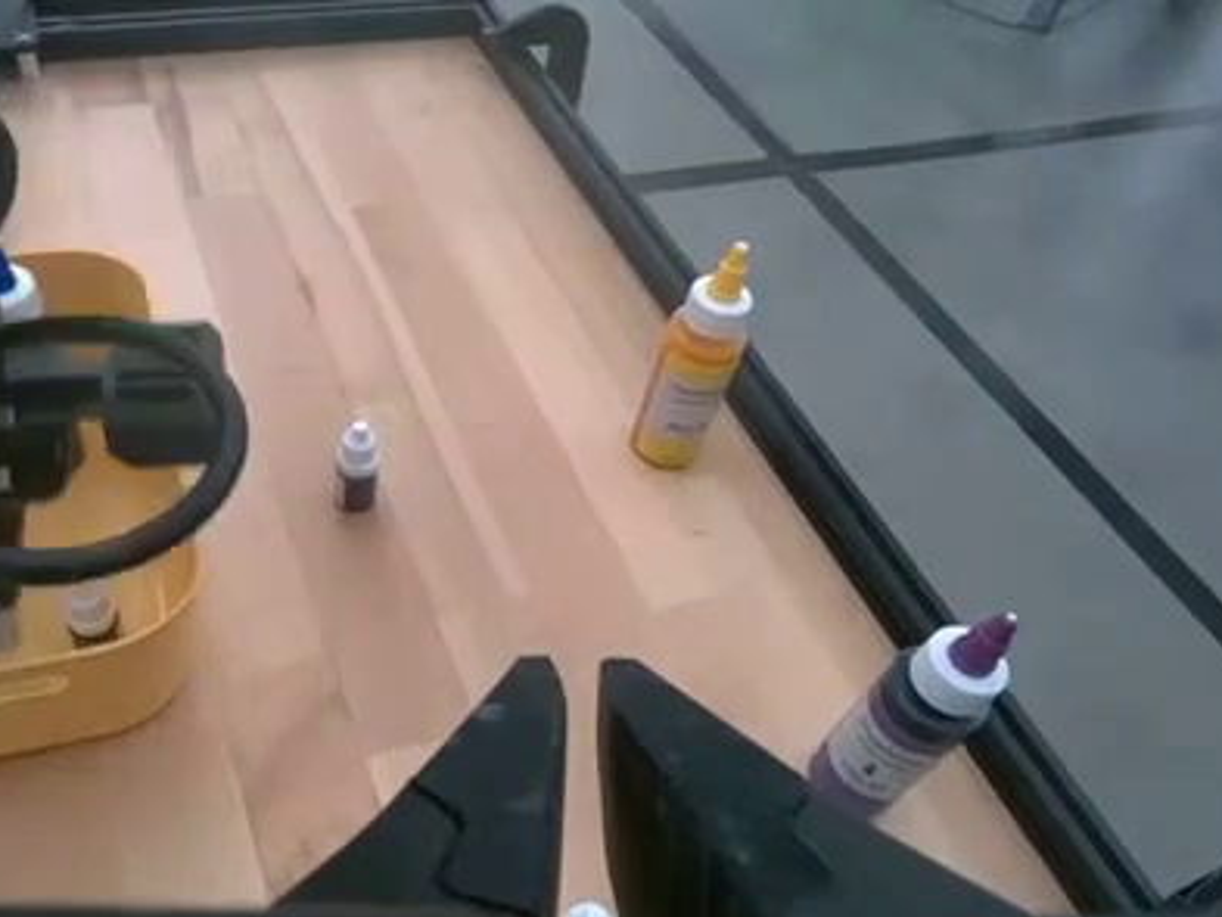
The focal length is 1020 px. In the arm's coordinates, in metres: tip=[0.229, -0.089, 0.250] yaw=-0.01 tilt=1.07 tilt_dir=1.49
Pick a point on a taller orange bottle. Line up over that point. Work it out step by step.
Taller orange bottle: pixel (698, 355)
Spot straight below the gripper: below the picture
Error right in the picture: about 0.115 m
Error up in the picture: about 0.303 m
Picture right, in the arm's axes = (cos(yaw), sin(yaw)) = (cos(-0.01), sin(-0.01)) = (1.000, -0.010)
Picture up, in the arm's axes = (-sin(yaw), cos(yaw)) = (0.010, 1.000)
Move = error right * picture right + error up * picture up = 0.115 * (1.000, -0.010) + 0.303 * (0.010, 1.000) = (0.118, 0.302) m
New position = tip + move = (0.229, -0.089) + (0.118, 0.302) = (0.347, 0.213) m
Length of the move = sqrt(0.118^2 + 0.302^2) = 0.324 m
Lined up before moving (within 0.02 m)? 0.324 >= 0.02, so no
